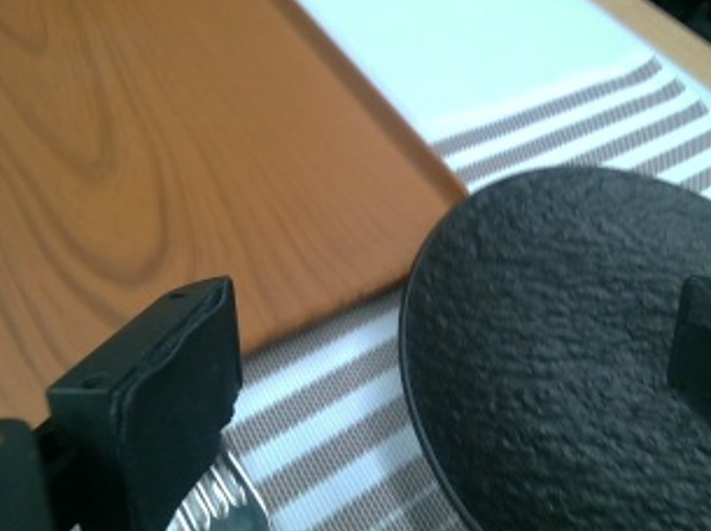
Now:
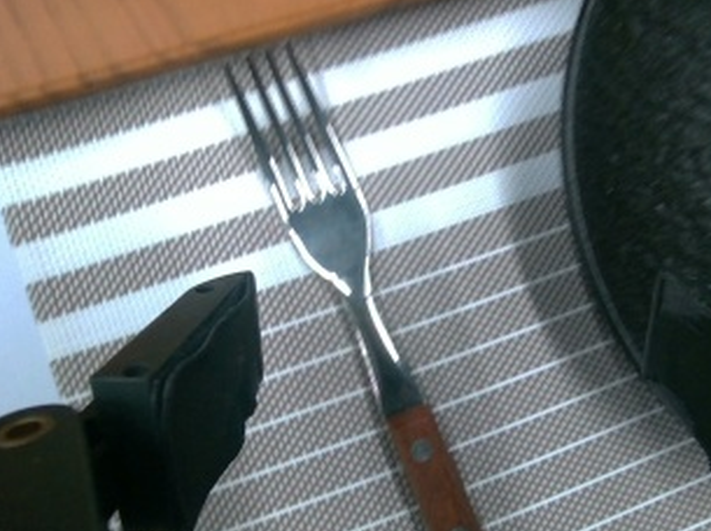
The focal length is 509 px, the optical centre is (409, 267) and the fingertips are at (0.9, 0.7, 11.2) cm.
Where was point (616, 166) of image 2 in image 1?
[458, 420]
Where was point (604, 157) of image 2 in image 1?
[447, 415]
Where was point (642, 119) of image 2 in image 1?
[468, 380]
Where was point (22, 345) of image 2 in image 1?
out of view
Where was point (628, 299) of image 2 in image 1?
[502, 529]
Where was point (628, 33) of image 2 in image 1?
[436, 326]
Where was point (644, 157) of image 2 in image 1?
[479, 407]
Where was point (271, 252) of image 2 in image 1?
out of view
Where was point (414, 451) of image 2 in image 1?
out of view
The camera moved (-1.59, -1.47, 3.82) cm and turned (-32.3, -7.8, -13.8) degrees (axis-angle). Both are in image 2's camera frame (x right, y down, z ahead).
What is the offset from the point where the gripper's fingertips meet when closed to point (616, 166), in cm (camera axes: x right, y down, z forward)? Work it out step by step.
In image 1: (458, 420)
Lens distortion: small
With the camera's turn undone = (458, 420) rotated by (32.3, 7.8, 13.8) degrees = (526, 144)
Shift in x = 526 - 616 = -90 px
Pixels from centre = 526 - 409 = 117 px
Depth = (focal length * move right - pixels from centre * move ahead) / shift = (509 * (-1.59) - 117 * 3.82) / (-90) = (-809.31 - 446.94) / (-90) = -1256.25 / (-90) = 14.0 cm
Right of the camera = (x - centre x) * depth / focal length = (616 - 409) * 14.0 / 509 = 5.7 cm
Down from the camera = (y - centre y) * depth / focal length = (166 - 267) * 14.0 / 509 = -2.8 cm
From the fingertips = (right, down, depth) - fingertips = (5.7, -2.8, 14.0) - (0.9, 0.7, 11.2) = (4.8, -3.5, 2.8) cm
Between the fingers? no
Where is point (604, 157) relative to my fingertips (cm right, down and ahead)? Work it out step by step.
In image 1: (447, 415)
Lens distortion: small
With the camera's turn undone = (447, 415) rotated by (32.3, 7.8, 13.8) degrees = (517, 136)
Shift in x = 517 - 604 = -87 px
Pixels from centre = 517 - 409 = 108 px
Depth = (focal length * move right - pixels from centre * move ahead) / shift = (509 * (-1.59) - 108 * 3.82) / (-87) = (-809.31 - 412.56) / (-87) = -1221.87 / (-87) = 14.0 cm
Right of the camera = (x - centre x) * depth / focal length = (604 - 409) * 14.0 / 509 = 5.4 cm
Down from the camera = (y - centre y) * depth / focal length = (157 - 267) * 14.0 / 509 = -3.0 cm
From the fingertips = (right, down, depth) - fingertips = (5.4, -3.0, 14.0) - (0.9, 0.7, 11.2) = (4.5, -3.7, 2.8) cm
Between the fingers? no
